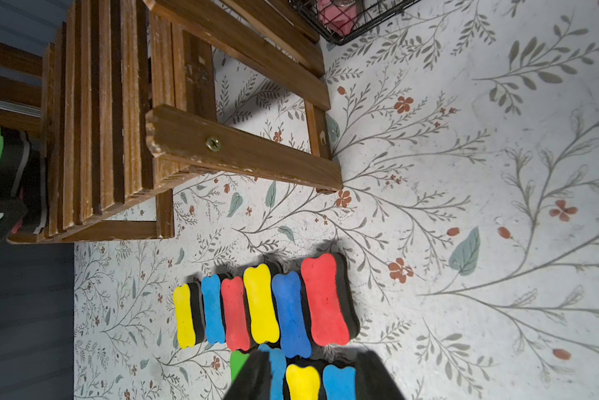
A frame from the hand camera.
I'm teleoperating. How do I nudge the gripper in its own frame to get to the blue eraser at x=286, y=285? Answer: left by 2.8 cm, down by 10.0 cm, forward by 14.8 cm
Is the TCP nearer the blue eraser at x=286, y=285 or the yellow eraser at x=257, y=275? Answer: the blue eraser
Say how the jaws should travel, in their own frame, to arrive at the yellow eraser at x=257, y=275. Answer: left by 6.1 cm, down by 10.9 cm, forward by 17.2 cm
